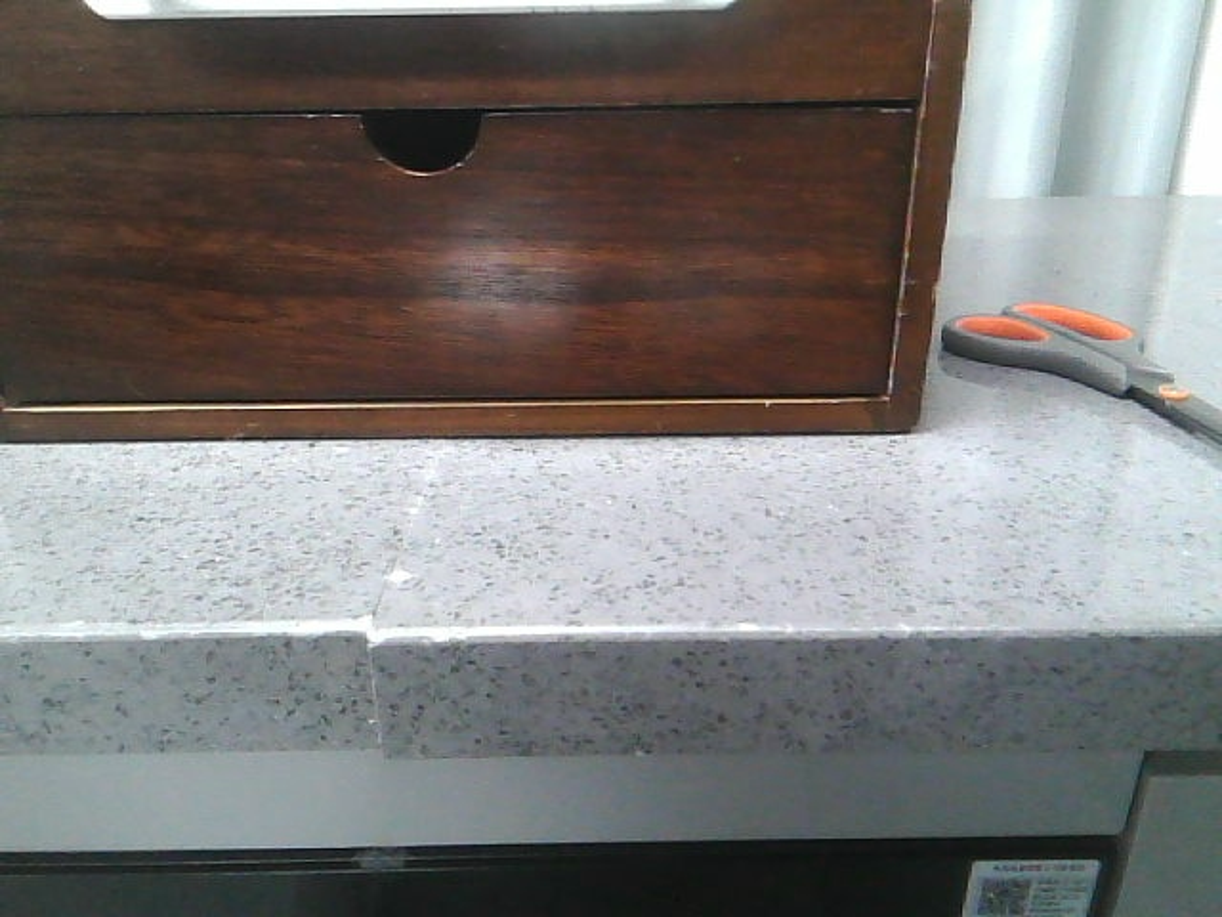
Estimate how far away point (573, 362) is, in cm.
33.9
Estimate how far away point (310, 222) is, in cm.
31.9
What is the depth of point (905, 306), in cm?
32.8
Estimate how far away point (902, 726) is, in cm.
24.8
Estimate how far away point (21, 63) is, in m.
0.30
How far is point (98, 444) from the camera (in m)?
0.35
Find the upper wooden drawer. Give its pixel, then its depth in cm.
(56, 56), 30.0 cm
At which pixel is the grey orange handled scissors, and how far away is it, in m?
(1018, 335), 0.434 m
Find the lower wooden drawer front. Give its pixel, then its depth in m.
(149, 258), 0.325 m
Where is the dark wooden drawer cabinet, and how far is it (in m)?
(736, 222), 0.318 m
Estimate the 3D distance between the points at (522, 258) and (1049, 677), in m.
0.21
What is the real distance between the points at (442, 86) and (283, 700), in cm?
19.4
